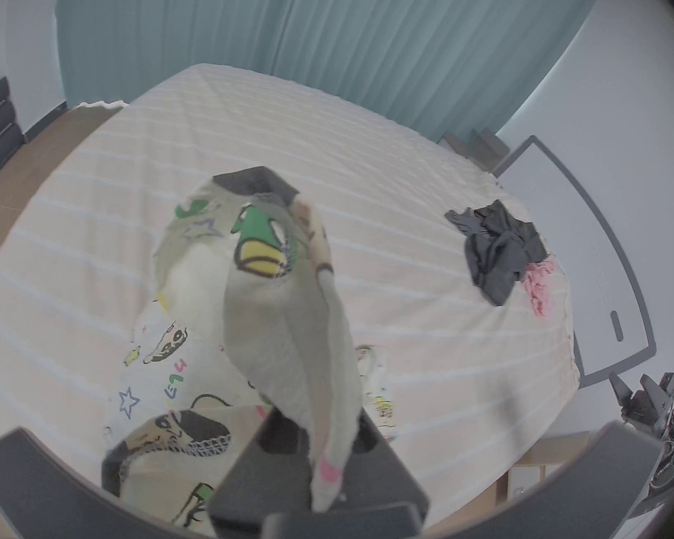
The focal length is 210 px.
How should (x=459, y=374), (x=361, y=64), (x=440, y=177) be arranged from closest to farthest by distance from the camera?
(x=459, y=374) → (x=440, y=177) → (x=361, y=64)

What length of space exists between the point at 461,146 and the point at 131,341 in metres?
2.005

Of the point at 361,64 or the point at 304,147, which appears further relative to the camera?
the point at 361,64

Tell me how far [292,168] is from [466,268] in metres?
0.512

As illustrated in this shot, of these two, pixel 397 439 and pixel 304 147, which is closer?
pixel 397 439

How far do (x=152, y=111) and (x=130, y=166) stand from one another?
0.266m

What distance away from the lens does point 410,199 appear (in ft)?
1.939

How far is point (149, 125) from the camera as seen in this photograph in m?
0.339

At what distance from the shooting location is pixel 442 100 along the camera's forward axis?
114.0cm

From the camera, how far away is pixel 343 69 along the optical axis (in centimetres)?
95.4

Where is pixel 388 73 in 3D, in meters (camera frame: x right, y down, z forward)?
(0.341, -1.172, 0.984)

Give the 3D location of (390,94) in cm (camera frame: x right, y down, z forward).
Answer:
(36.6, -110.6, 110.8)

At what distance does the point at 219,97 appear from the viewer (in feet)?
1.620

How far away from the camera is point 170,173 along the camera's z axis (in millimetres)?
308

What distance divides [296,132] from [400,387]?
0.655 m

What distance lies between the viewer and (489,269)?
0.510 metres

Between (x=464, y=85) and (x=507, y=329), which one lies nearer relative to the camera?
(x=507, y=329)

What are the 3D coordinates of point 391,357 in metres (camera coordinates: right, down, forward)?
(0.087, 0.138, 0.322)

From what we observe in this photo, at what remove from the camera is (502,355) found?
0.443 m

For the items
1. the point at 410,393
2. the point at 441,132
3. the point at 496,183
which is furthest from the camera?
the point at 441,132

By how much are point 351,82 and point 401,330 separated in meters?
1.400

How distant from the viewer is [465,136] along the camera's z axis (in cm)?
143.7

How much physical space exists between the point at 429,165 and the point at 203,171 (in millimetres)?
847
